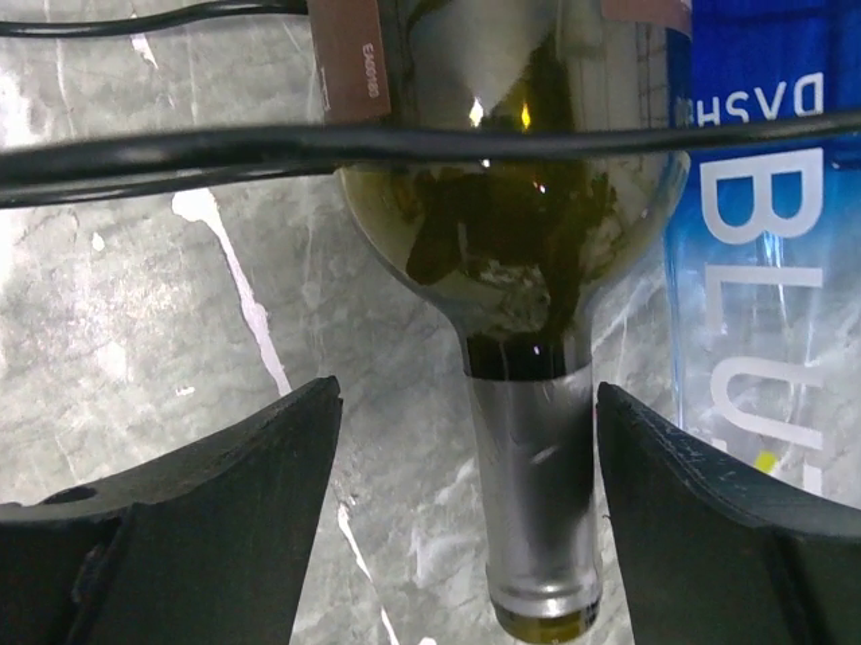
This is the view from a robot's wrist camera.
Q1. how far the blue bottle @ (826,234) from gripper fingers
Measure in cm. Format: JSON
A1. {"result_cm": 9.0}

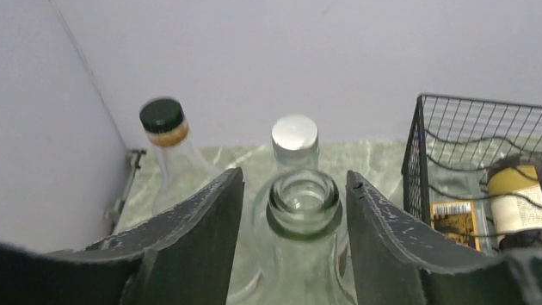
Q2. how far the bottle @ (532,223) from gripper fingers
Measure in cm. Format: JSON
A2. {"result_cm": 34.6}

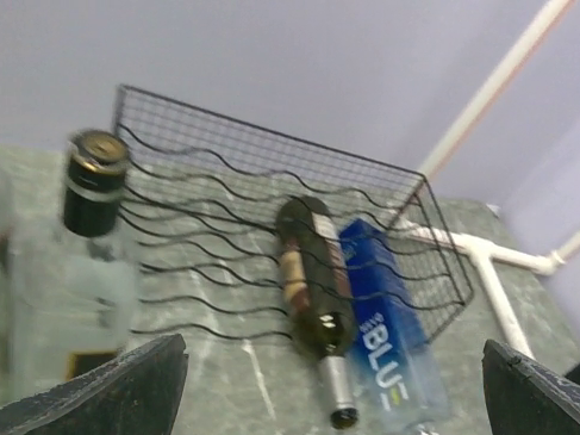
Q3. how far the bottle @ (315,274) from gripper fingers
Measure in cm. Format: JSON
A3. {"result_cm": 41.8}

